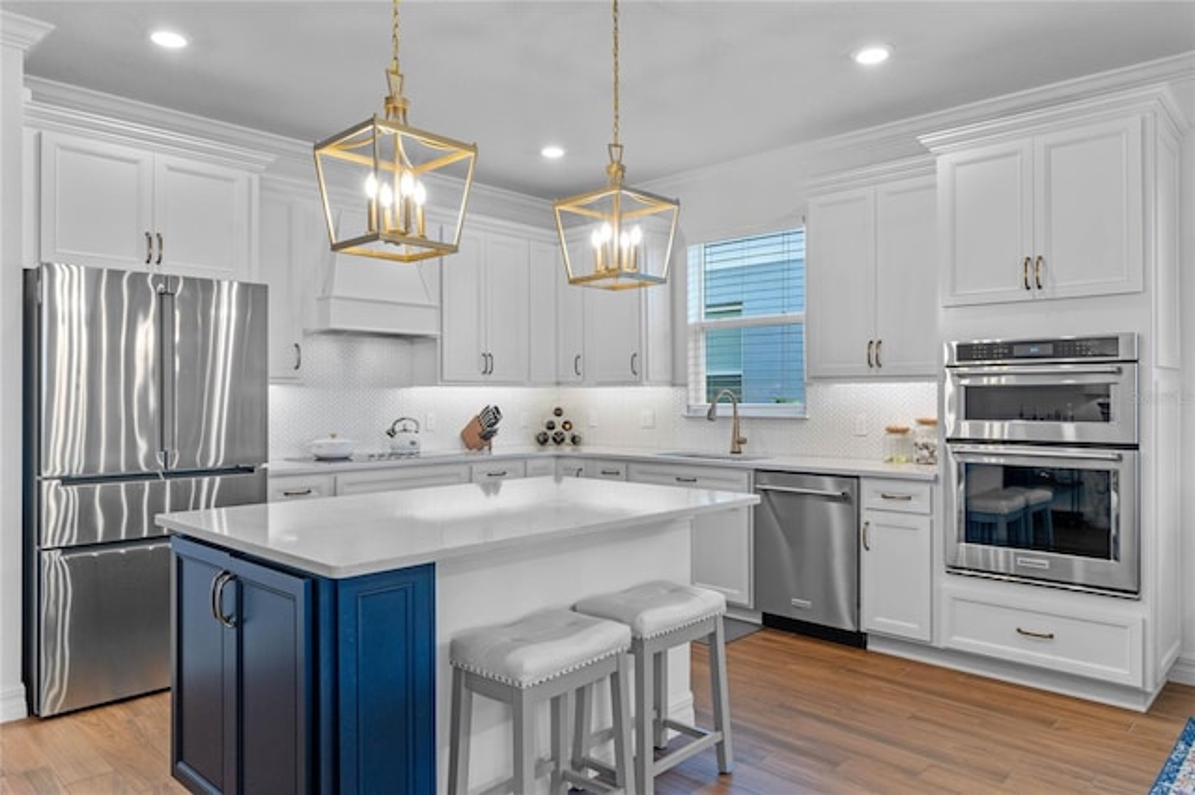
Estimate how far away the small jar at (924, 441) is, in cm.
453.1
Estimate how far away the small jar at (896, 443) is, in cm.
467.0
